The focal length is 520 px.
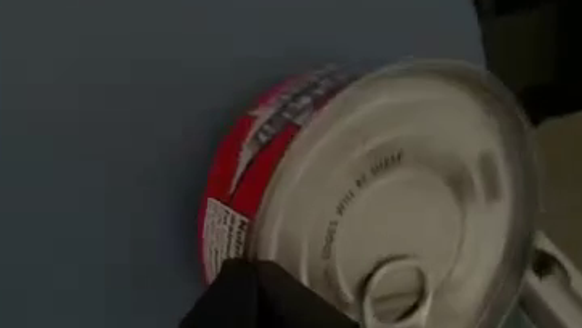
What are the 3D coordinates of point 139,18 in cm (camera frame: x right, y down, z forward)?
(-3.7, -3.5, 12.4)

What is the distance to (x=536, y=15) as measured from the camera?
174 millimetres

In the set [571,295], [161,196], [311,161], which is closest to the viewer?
[311,161]

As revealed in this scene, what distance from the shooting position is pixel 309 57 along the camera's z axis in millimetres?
146

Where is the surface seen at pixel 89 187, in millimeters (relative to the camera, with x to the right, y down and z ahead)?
(-49, 6, 122)

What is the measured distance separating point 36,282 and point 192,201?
0.04 metres

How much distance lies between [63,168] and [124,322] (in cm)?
4.3

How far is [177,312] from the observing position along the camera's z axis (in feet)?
0.44

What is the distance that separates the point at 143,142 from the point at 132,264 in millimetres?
32

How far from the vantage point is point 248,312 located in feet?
0.26

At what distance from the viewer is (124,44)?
123 mm

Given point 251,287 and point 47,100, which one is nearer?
point 251,287

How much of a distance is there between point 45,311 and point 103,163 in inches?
1.56

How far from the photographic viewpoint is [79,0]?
0.12 m

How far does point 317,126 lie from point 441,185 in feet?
0.12

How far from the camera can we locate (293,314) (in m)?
0.08

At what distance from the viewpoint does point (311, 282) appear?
11.0 centimetres

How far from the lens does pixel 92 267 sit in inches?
4.87

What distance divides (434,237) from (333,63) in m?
0.06

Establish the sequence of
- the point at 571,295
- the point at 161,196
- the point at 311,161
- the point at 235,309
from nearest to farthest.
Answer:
the point at 235,309
the point at 311,161
the point at 161,196
the point at 571,295

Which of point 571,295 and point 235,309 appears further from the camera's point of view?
point 571,295

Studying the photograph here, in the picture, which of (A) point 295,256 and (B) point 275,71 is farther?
(B) point 275,71

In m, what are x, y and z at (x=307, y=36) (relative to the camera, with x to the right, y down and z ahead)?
(0.004, -0.034, 0.146)
